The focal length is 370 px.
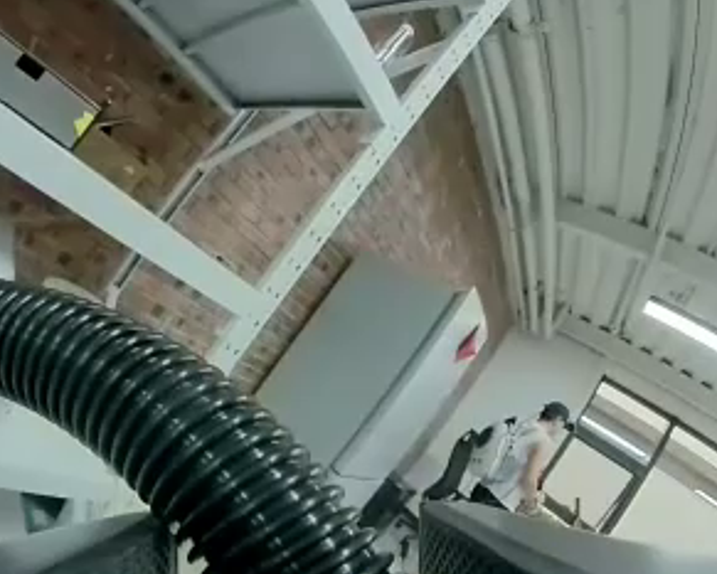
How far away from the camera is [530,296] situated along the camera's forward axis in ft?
11.417

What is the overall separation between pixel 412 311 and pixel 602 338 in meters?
3.512

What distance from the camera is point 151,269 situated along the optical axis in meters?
1.081

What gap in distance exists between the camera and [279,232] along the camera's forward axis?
141.6 cm

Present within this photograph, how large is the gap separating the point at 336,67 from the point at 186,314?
0.959 metres

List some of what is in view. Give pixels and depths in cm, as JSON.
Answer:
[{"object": "ribbed hose", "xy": [242, 491], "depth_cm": 8.5}]

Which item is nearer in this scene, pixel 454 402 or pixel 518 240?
pixel 518 240

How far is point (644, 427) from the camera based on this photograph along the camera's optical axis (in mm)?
3515

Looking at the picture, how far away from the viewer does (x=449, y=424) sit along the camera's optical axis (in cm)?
415.7

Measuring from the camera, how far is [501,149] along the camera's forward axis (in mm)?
2071

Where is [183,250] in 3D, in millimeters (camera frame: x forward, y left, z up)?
(478, 238, 55)

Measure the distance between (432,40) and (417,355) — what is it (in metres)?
1.452

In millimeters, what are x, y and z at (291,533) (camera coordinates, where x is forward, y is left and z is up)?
(83, 16, -64)

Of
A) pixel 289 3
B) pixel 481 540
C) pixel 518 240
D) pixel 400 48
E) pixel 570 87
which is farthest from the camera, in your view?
pixel 518 240

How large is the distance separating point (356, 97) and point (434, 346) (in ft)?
2.994

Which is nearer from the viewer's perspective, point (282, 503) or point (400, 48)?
point (282, 503)

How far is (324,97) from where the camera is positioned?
0.761 metres

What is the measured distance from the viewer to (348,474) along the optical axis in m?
1.294
